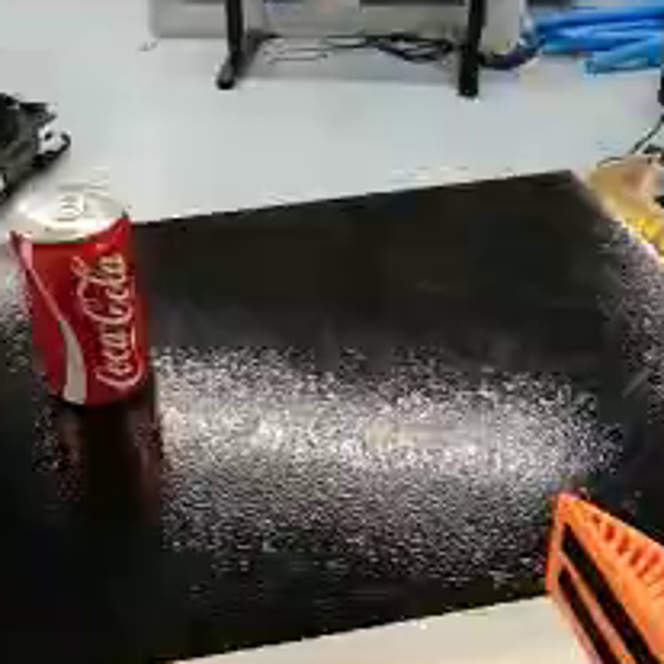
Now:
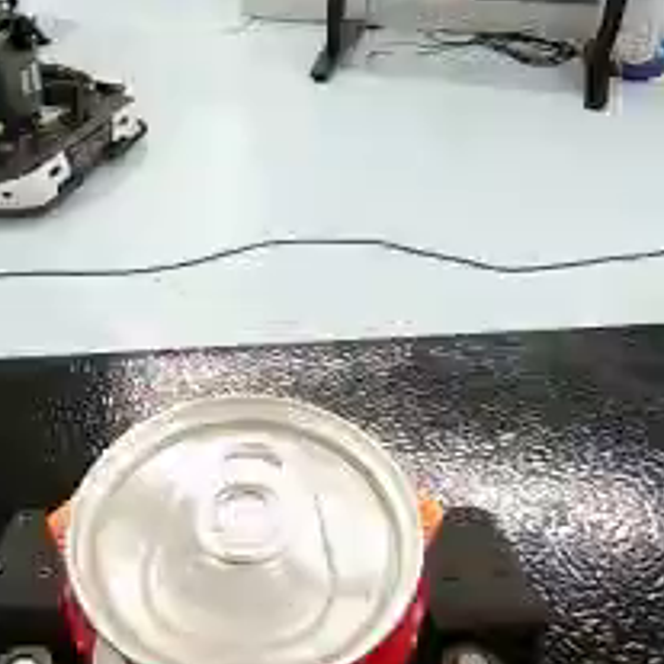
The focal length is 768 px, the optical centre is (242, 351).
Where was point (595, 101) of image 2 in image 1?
[468, 89]
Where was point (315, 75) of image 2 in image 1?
[222, 83]
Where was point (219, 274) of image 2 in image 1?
hidden
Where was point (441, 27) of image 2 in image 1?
[332, 32]
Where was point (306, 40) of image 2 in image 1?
[211, 52]
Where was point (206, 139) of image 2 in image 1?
[127, 146]
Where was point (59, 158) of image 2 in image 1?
out of view
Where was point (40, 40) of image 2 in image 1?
out of view
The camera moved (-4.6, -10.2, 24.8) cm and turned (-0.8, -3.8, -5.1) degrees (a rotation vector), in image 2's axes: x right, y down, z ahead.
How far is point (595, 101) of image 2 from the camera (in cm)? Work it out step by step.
In image 1: (468, 89)
Lens distortion: small
Corrected for the turn = (468, 89) rotated by (0.8, 3.8, 5.1) degrees = (549, 95)
Disparity in x = 549 - 595 = -46 px
Pixels from centre = 549 - 242 = 307 px
Depth = (focal length · move right - pixels from centre · move ahead) / disparity = (768 · (-4.6) - 307 · 24.8) / (-46) = (-3532.8 - 7613.6) / (-46) = -11146.4 / (-46) = 242.3 cm
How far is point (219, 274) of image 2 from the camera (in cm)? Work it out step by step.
In image 1: hidden, so can't triangulate
Estimated depth ≈ 173.6 cm
